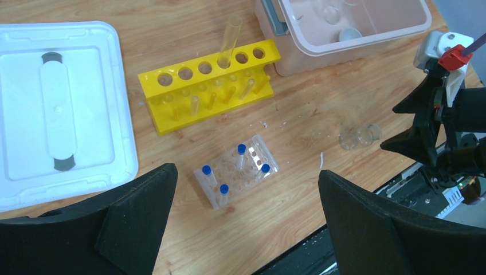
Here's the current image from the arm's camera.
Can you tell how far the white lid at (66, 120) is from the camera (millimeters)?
402 millimeters.

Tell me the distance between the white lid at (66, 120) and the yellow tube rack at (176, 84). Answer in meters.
Somewhere around 0.200 meters.

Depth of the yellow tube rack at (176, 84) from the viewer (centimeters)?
Depth: 36.8 centimeters.

